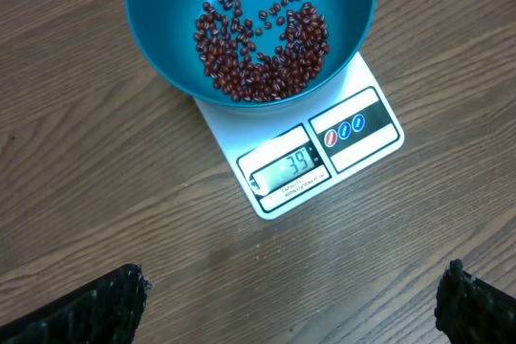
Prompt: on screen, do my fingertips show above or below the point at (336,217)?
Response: below

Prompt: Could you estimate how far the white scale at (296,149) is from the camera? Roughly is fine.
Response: 276 mm

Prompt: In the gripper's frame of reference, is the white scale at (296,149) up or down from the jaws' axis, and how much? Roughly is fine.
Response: 31 mm down

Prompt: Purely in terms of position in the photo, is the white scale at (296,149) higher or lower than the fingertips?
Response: higher

